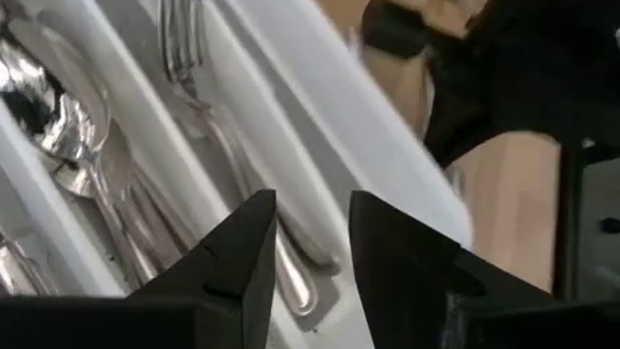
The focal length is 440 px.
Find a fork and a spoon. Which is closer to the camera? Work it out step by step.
Fork: pixel (179, 26), depth ≈ 24.2 cm
Spoon: pixel (52, 91), depth ≈ 19.7 cm
Compare the depths: 19.7 < 24.2
Answer: spoon
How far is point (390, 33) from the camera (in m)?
0.26
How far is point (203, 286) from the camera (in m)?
0.06
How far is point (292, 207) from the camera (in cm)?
25.3
